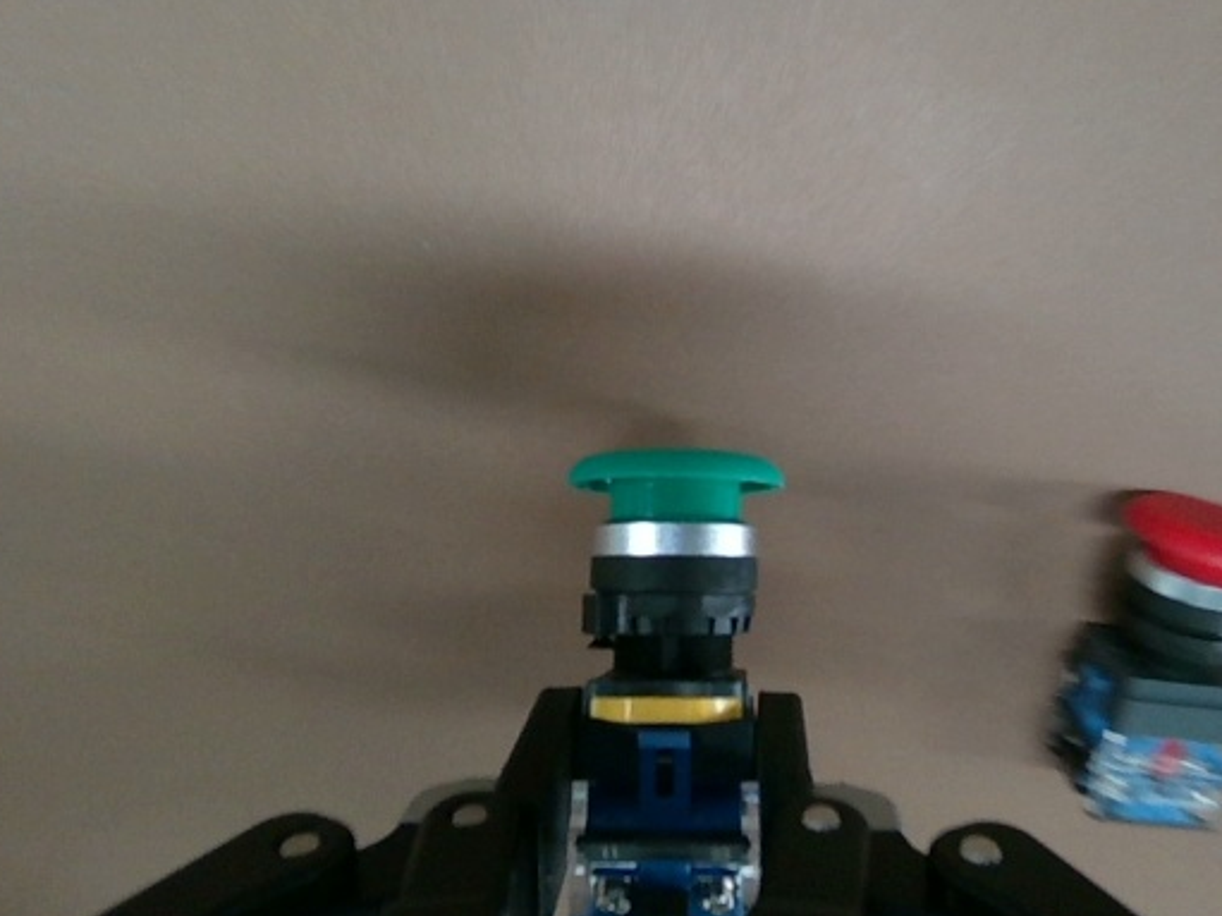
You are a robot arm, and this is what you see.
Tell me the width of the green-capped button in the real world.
0.012 m
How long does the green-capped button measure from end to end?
0.037 m
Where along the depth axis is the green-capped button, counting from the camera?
0.155 m
